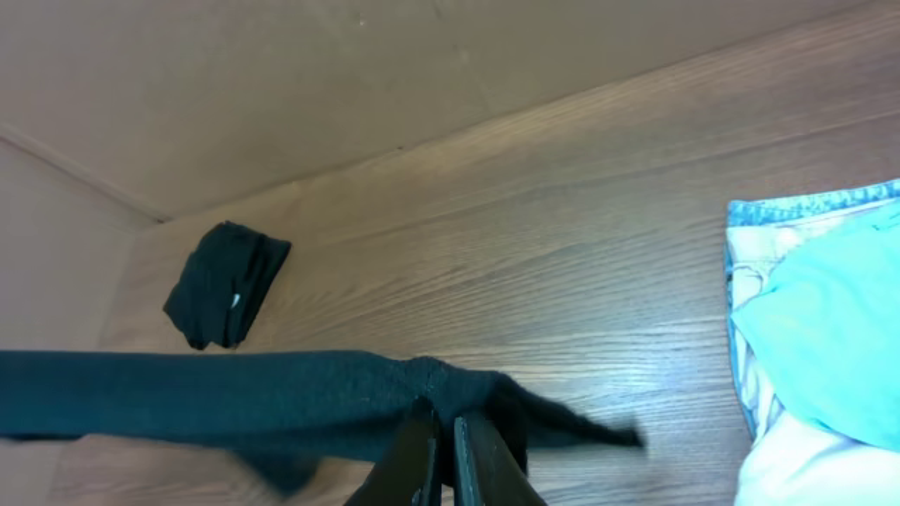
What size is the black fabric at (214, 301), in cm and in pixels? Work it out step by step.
Physical size ~ 23.1 cm
Edges: (191, 346), (251, 229)
Apparent size = sqrt((251 - 191)**2 + (346 - 229)**2) = 131 px
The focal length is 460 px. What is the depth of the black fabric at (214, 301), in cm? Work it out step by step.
Distance from the camera = focal length * physical size / apparent size = 460 * 23.1 / 131 = 81.1 cm
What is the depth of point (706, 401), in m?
0.472
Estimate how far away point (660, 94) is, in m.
0.644
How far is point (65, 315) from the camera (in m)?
0.917
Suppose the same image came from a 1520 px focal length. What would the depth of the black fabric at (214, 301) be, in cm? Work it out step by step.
Distance from the camera = focal length * physical size / apparent size = 1520 * 23.1 / 131 = 268.0 cm
